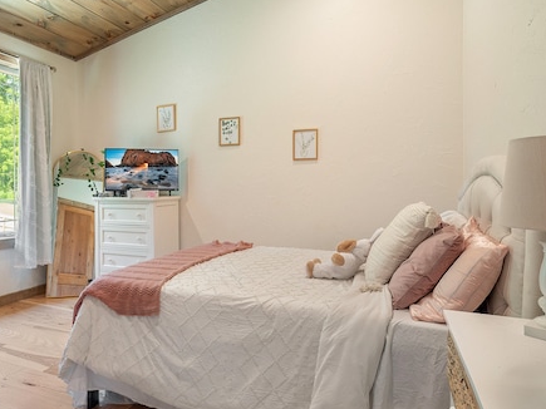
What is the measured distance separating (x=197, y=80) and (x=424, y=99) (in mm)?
1964

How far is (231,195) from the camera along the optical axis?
11.2 ft

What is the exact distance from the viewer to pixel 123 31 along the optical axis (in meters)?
3.60

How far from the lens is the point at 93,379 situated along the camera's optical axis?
182cm

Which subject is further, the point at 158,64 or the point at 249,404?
the point at 158,64

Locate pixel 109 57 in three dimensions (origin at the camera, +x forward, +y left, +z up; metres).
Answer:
(3.75, 1.75, 1.58)

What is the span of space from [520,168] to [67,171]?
3921mm

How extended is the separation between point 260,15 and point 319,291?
8.41ft

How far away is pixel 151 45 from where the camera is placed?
359cm

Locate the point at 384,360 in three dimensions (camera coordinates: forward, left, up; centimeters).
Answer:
(140, -38, -54)

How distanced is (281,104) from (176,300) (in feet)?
6.75

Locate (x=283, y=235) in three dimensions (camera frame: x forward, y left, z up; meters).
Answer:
(3.26, -0.07, -0.26)

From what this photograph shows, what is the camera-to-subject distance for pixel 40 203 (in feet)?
10.9

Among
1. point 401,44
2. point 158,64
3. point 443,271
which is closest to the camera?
point 443,271

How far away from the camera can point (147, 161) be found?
3344 millimetres

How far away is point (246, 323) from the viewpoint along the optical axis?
1569 mm

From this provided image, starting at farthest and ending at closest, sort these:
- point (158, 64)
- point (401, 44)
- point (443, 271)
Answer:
point (158, 64)
point (401, 44)
point (443, 271)

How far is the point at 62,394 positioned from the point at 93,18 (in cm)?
308

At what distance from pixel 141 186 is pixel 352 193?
1.86 m

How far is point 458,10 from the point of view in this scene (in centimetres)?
273

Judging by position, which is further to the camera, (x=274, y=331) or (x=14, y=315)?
(x=14, y=315)

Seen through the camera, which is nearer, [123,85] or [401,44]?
[401,44]

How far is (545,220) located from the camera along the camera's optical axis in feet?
3.05
